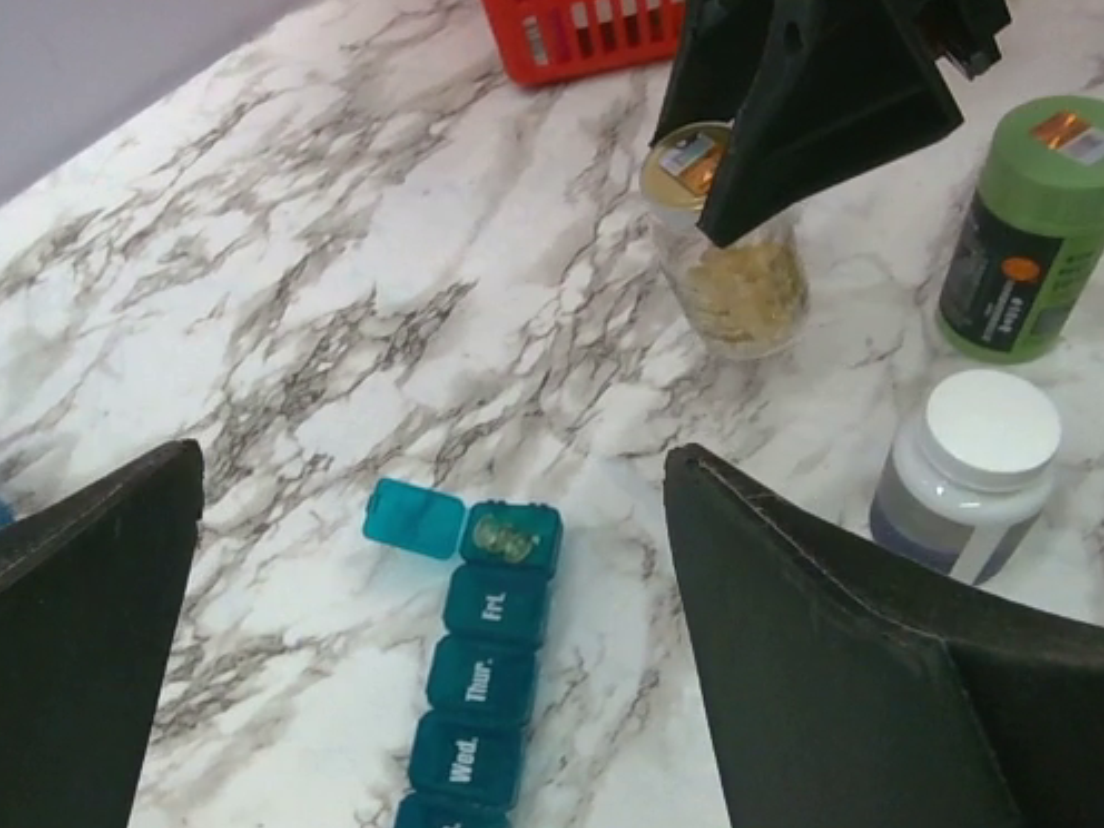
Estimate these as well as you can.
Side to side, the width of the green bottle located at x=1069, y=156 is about 5.0 cm.
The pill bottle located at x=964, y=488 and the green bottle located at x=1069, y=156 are 12.8 cm apart.
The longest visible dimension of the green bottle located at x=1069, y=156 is 11.3 cm.
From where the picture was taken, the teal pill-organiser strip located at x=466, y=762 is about 30.8 cm away.
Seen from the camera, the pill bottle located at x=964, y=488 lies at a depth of 27.6 cm.
